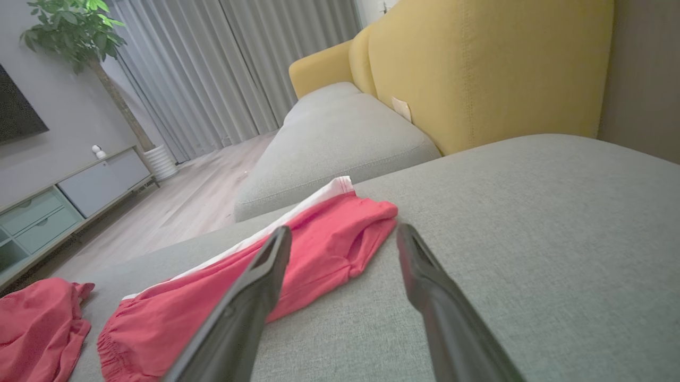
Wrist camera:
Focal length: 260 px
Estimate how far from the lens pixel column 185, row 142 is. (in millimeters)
That's 3683 mm.

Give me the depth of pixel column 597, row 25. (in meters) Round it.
Roughly 0.43 m.

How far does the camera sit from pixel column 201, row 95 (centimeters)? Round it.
It's roughly 341 cm from the lens.

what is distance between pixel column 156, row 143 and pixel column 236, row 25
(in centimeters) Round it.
Somewhere around 183 cm.

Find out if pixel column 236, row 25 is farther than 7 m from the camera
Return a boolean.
False

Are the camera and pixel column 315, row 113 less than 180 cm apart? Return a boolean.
True

